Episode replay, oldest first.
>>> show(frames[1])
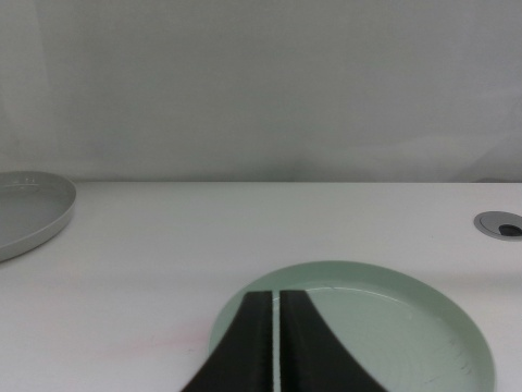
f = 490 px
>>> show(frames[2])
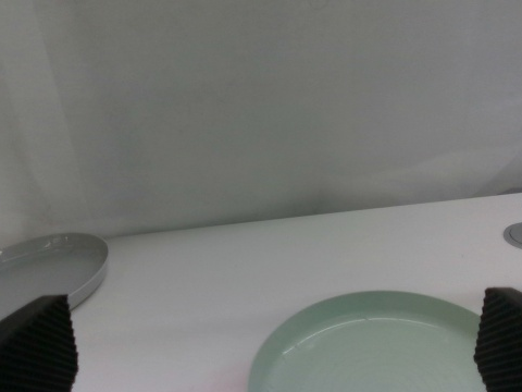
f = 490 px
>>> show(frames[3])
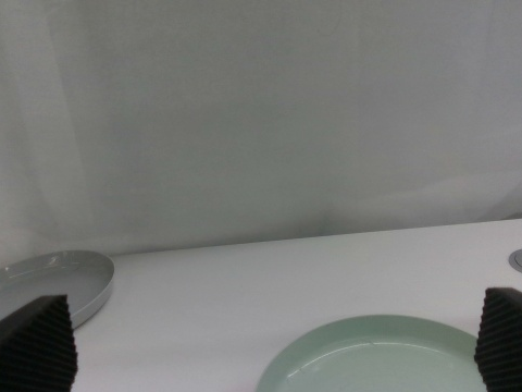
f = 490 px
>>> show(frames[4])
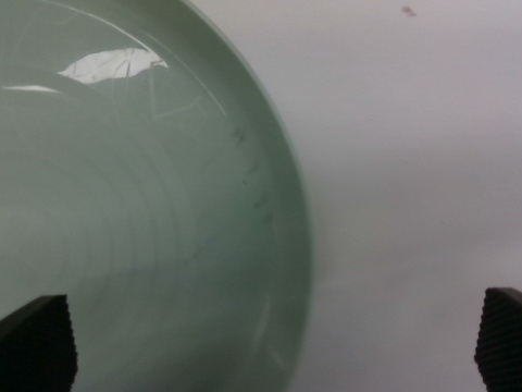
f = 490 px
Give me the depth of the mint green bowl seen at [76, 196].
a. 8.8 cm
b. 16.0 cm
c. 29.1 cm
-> b. 16.0 cm
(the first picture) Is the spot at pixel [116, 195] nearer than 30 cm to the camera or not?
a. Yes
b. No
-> b. No
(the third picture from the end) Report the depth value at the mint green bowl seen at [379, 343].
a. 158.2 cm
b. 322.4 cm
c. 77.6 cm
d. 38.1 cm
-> d. 38.1 cm
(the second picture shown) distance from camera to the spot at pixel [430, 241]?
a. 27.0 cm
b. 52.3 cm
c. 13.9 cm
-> b. 52.3 cm
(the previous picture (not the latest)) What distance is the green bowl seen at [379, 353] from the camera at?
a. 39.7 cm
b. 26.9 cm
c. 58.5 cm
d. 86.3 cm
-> a. 39.7 cm
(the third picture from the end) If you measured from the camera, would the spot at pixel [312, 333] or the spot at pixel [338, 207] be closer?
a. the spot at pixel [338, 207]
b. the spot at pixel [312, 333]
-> b. the spot at pixel [312, 333]
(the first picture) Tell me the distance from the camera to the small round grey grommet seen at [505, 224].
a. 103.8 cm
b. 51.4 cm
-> b. 51.4 cm
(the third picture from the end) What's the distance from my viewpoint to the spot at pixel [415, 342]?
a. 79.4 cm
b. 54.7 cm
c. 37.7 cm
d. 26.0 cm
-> c. 37.7 cm
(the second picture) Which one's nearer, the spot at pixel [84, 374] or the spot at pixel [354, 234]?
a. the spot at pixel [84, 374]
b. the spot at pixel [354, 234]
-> a. the spot at pixel [84, 374]
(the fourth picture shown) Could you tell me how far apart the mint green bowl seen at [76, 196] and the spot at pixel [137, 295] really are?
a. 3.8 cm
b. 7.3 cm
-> a. 3.8 cm
